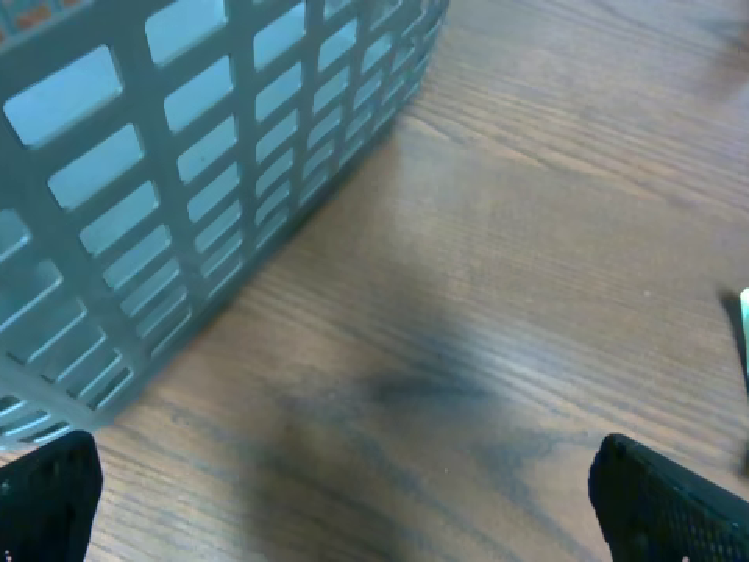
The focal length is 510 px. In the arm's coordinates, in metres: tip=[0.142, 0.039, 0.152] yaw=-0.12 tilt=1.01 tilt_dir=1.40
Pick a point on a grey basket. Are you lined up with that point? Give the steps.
Grey basket: at (105, 192)
Spot straight below the gripper: (314, 536)
Offset right in the image ≈ -0.062 m
Offset up in the image ≈ 0.069 m
Image right, in the arm's axes = (cos(yaw), sin(yaw)) = (cos(-0.12), sin(-0.12)) = (0.993, -0.120)
Image up, in the arm's axes = (-sin(yaw), cos(yaw)) = (0.120, 0.993)
Move = offset right × image right + offset up × image up = -0.062 × (0.993, -0.120) + 0.069 × (0.120, 0.993) = (-0.053, 0.076) m
Target = tip + move = (0.142, 0.039) + (-0.053, 0.076) = (0.089, 0.115) m
Distance to move = √((-0.053)² + 0.076²) = 0.093 m
Lined up (within 0.02 m)? 0.093 ≥ 0.02, so no
